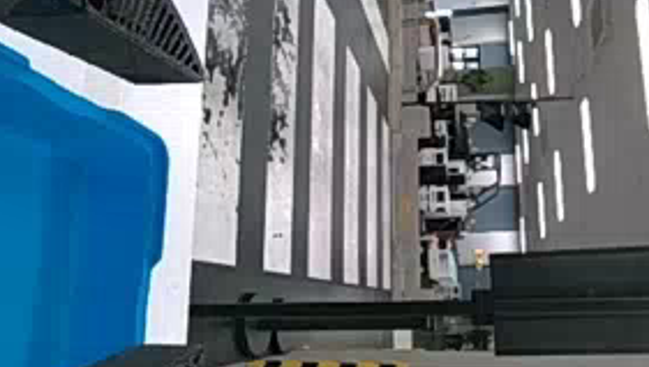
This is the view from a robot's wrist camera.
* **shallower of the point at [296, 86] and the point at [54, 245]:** the point at [54, 245]
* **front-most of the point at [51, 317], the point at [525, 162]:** the point at [51, 317]
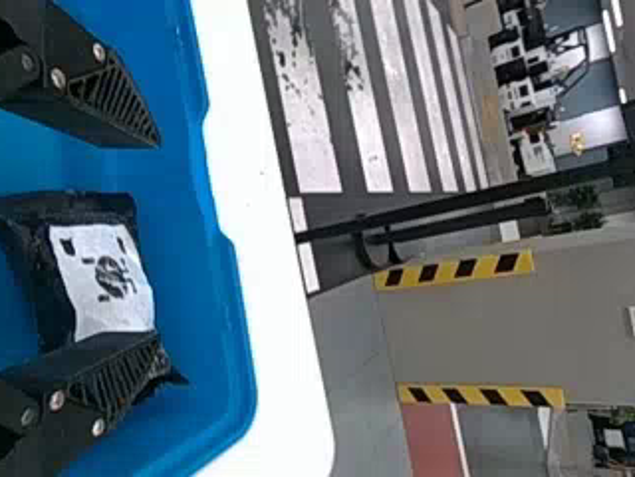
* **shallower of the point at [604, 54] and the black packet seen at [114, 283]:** the black packet seen at [114, 283]
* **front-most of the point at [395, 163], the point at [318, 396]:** the point at [318, 396]
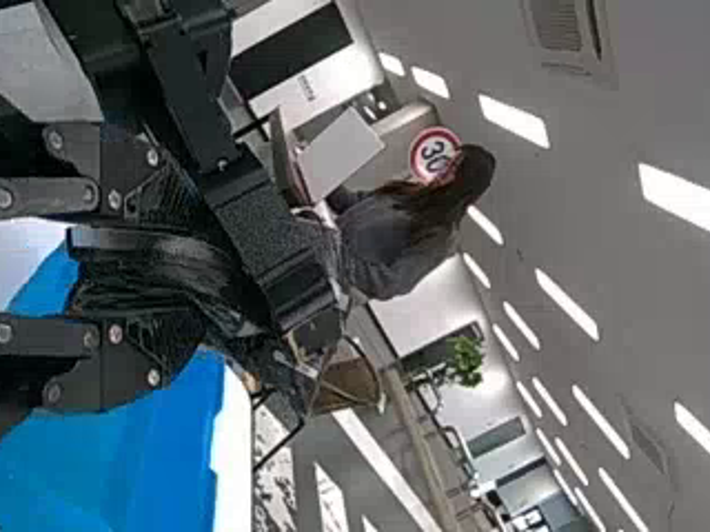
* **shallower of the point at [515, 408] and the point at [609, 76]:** the point at [609, 76]
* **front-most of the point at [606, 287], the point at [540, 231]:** the point at [606, 287]
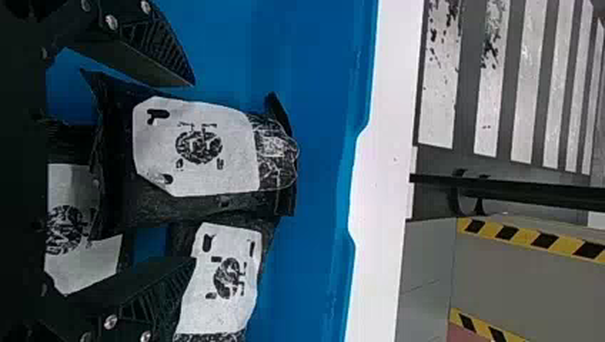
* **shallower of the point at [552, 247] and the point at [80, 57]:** the point at [80, 57]
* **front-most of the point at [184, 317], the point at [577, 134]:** the point at [184, 317]
